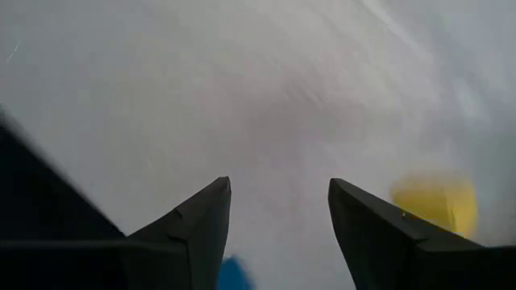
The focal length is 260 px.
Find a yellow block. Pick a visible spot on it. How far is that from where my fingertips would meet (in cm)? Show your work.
Where the fingertips would meet: at (283, 190), depth ≈ 10.9 cm
Yellow block: at (435, 201), depth ≈ 20.3 cm
Ahead = object depth − fingertip depth = 20.3 − 10.9 = 9.4 cm
Right of the fingertips ≈ 12.9 cm
Down from the fingertips ≈ 2.5 cm
Straight-line distance = √(ahead² + right² + down²) = √(9.4² + 12.9² + 2.5²) = 16.2 cm
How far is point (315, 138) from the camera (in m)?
0.210
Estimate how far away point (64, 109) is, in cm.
24.9
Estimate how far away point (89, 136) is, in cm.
25.0
